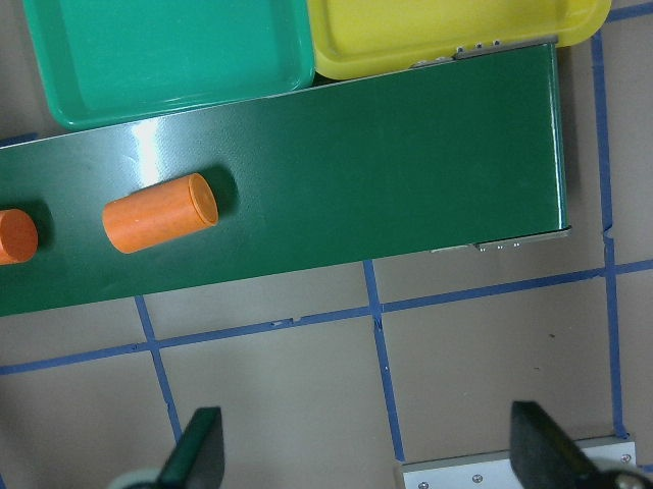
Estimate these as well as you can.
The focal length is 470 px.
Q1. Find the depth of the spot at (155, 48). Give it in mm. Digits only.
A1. 443

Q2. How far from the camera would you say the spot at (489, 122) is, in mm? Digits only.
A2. 382

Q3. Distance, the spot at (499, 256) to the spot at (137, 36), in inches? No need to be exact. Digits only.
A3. 16

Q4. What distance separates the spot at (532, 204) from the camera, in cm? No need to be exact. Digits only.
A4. 39

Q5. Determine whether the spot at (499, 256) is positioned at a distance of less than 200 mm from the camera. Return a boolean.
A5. False

